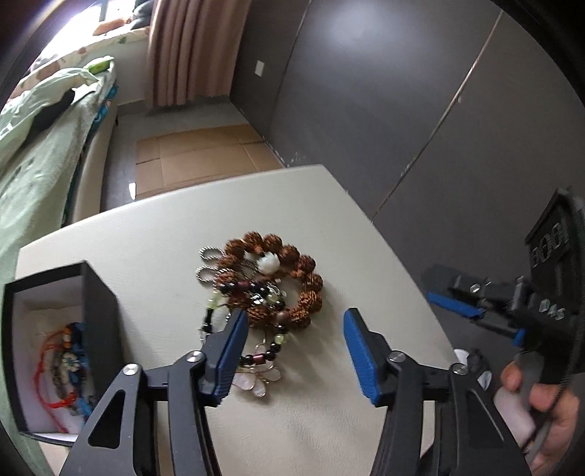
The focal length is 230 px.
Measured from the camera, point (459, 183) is 0.403 meters away.
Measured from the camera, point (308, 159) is 0.852 meters away.
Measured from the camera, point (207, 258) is 0.184 meters away.
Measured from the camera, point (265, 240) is 0.193 meters away.
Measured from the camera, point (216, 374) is 0.067 meters away.
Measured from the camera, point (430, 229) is 0.511 meters away.
